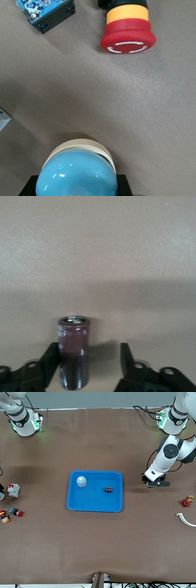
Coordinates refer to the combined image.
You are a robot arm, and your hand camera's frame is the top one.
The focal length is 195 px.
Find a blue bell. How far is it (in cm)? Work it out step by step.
Position in the image: (77, 186)
Endpoints: (35, 185), (117, 185)
Size in the image = 117 - 35 = 82 px
True size ≈ 5.5 cm
Distance from the camera = focal length · true size / size in the image = 195 · 5.5 / 82 = 13.1 cm
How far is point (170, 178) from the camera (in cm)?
16.8
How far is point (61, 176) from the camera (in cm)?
12.3
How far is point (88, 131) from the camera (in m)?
0.16
